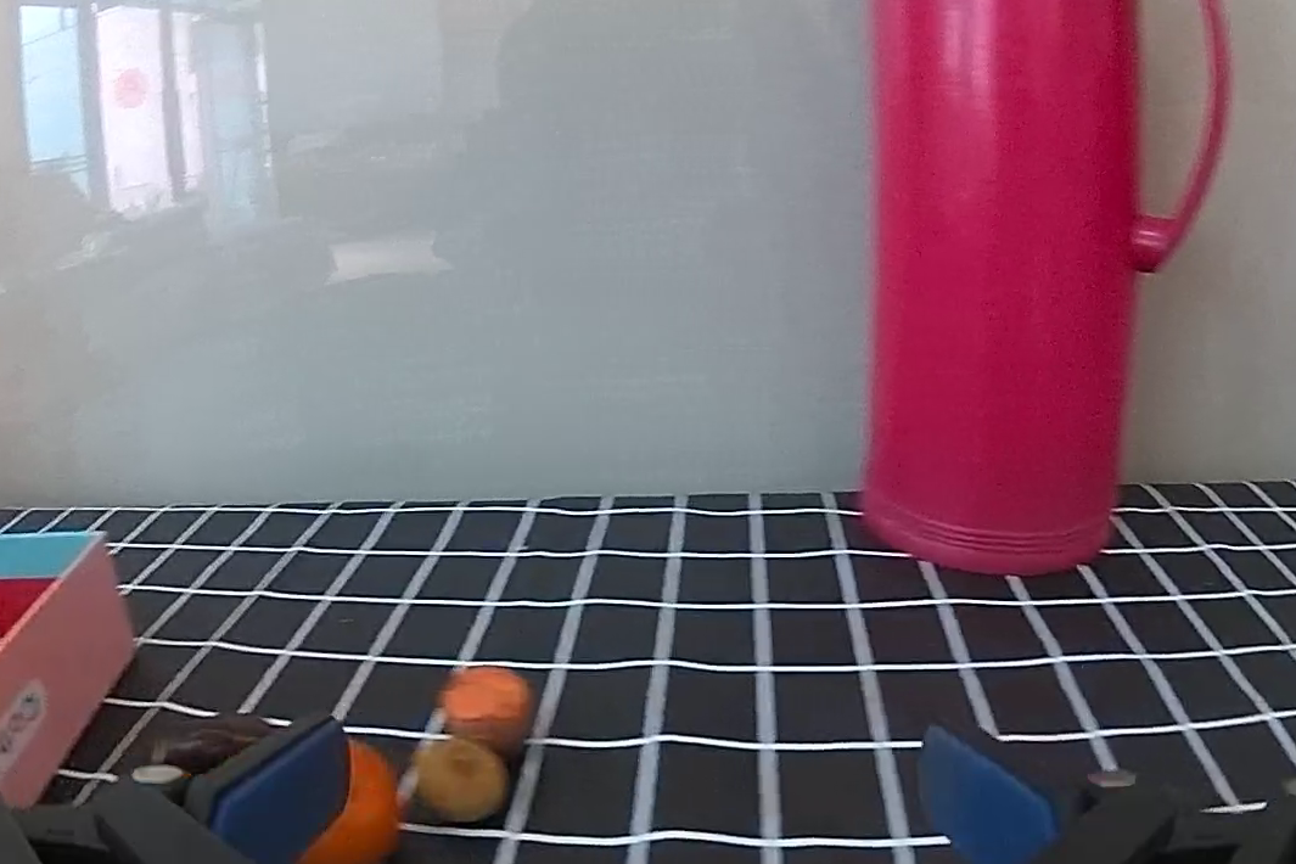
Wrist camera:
Prompt: Scanning the picture right to left like Arabic text, which would you reach first, the tall pink thermos or the small brown fruit at pixel column 465, row 780?
Response: the tall pink thermos

Prompt: If you crop this photo a little at a time from the bottom edge, which of the tall pink thermos or the small brown fruit at pixel column 465, row 780 gets cut off first?
Response: the small brown fruit

Prompt: If someone pokes the right side of the small brown fruit at pixel column 465, row 780 from the camera's perspective, does it slide farther or closer with respect to the tall pink thermos?
Response: farther

